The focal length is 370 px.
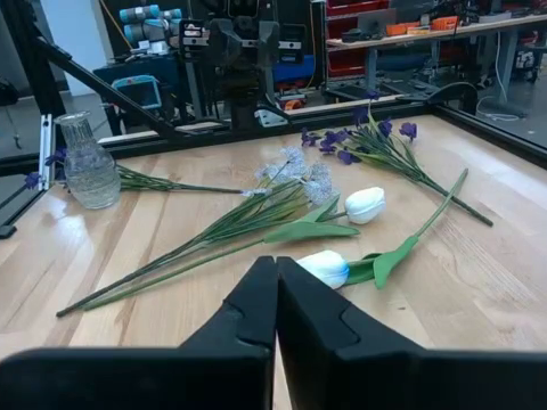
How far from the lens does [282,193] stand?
47.8 cm

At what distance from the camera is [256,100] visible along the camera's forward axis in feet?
2.33

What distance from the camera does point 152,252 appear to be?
40.4cm

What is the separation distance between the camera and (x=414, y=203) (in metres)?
0.44

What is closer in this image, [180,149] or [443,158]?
[443,158]

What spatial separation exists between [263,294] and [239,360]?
44 mm

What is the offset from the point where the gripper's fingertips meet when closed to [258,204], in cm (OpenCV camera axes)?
(-2.1, -2.0, 34.7)

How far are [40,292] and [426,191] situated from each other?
1.472 feet

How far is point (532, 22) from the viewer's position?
2.87 meters

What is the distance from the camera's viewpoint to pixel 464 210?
0.42 metres

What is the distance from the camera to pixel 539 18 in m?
2.86

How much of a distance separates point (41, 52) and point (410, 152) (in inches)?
24.88

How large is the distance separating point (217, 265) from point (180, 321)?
7.8 cm

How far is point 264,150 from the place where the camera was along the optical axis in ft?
2.15

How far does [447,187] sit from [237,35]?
32.6 cm

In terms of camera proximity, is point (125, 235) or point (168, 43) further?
point (168, 43)

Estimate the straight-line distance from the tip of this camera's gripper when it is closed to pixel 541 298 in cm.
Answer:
28.0

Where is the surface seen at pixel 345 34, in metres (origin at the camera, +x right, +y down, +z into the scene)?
(0.572, -1.369, 3.015)

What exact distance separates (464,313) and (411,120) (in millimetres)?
503

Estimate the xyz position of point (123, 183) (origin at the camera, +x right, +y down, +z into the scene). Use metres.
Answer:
(-0.237, -0.033, 0.563)

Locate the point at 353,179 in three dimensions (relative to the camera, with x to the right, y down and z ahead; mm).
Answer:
(108, -35, 518)

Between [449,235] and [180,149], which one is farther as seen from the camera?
[180,149]

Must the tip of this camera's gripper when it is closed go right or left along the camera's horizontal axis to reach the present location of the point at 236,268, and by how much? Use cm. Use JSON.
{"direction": "left", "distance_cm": 3.8}

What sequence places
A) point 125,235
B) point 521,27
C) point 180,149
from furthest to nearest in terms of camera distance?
point 521,27 → point 180,149 → point 125,235

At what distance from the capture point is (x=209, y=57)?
513 mm

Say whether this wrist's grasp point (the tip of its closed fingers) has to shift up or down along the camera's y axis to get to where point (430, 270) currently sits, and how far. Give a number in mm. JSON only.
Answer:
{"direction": "down", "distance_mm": 39}

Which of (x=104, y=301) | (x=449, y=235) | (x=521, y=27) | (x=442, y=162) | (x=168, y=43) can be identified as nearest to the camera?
(x=104, y=301)
